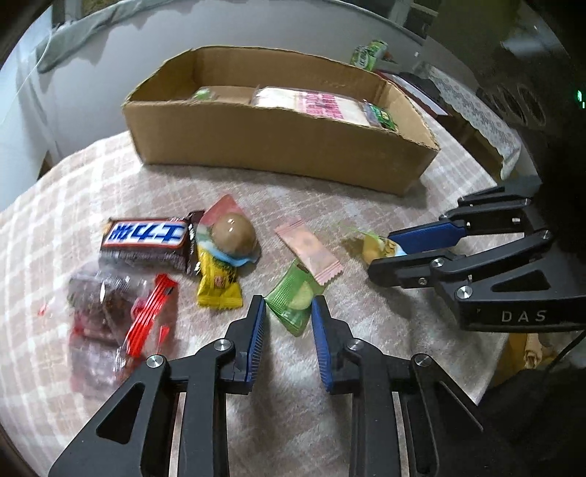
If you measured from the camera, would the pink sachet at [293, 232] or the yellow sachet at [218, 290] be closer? yellow sachet
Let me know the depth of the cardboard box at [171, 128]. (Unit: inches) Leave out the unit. 5.0
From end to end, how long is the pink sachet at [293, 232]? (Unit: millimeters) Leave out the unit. 49
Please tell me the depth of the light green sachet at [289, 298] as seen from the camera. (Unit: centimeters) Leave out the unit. 12.4
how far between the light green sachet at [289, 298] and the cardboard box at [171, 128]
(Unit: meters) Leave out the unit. 0.139
